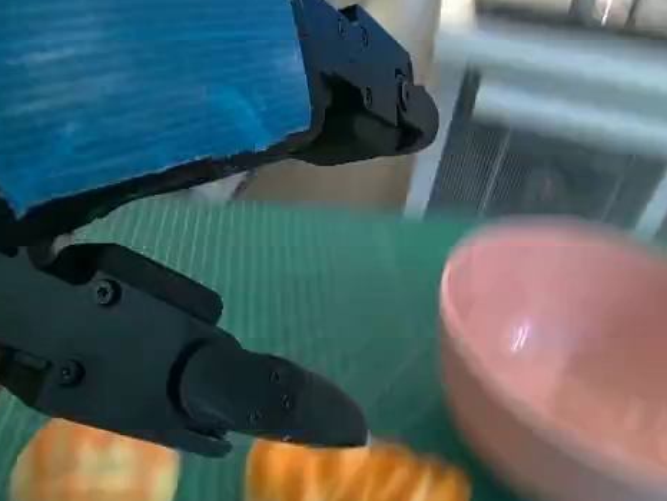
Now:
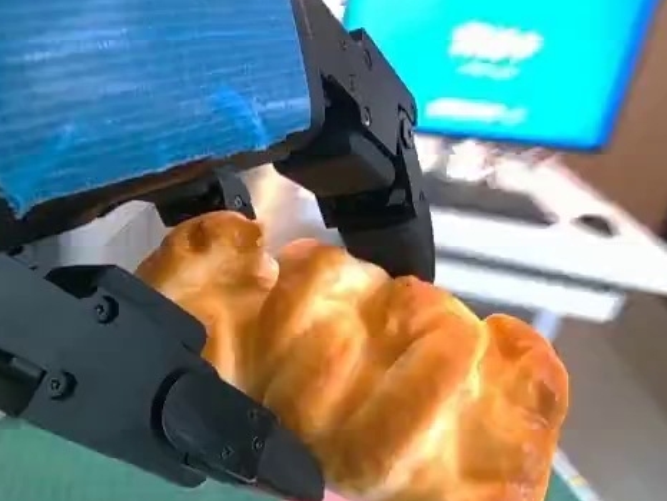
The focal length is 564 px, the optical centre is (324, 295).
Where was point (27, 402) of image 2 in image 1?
on the gripper
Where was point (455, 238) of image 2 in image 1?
[597, 71]
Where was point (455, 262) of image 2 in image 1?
[593, 99]
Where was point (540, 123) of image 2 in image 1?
out of view
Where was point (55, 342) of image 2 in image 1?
on the gripper
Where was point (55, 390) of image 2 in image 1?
on the gripper
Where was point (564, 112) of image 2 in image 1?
out of view
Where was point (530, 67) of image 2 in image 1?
out of view
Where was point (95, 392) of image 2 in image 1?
on the gripper
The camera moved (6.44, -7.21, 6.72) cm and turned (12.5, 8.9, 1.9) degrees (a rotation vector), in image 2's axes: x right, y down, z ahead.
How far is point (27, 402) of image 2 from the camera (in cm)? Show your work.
Match in image 1: it moves with the camera, so can't triangulate
Estimated depth ~ 7.5 cm
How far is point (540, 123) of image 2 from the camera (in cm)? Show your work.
Match in image 1: out of view, so can't triangulate
Estimated depth ~ 109.9 cm
